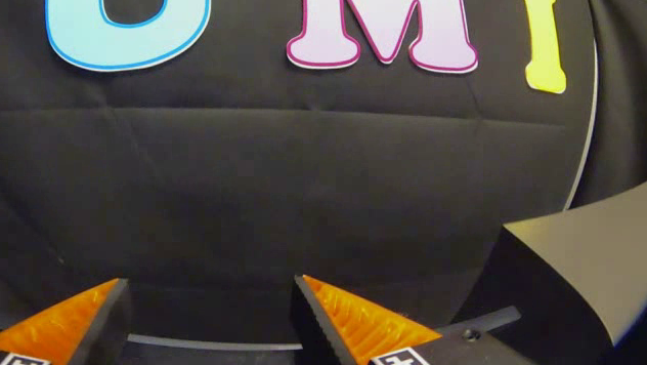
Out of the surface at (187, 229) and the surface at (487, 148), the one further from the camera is the surface at (487, 148).
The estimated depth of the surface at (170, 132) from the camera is 45.3 cm.
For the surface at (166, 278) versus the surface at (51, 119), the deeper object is the surface at (166, 278).
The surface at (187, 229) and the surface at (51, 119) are 31.0 cm apart.
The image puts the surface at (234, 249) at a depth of 54.9 cm.
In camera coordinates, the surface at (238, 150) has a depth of 49.1 cm.
